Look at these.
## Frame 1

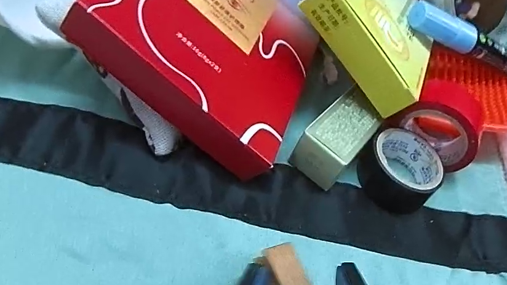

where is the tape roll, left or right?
right

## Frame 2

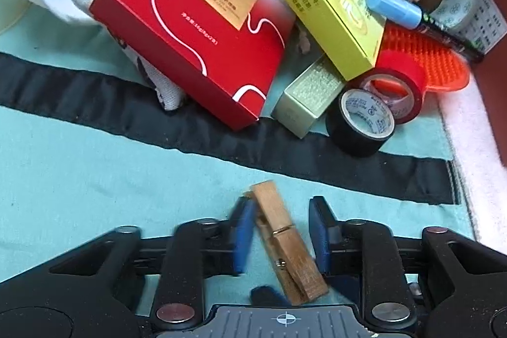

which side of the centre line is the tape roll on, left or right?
right

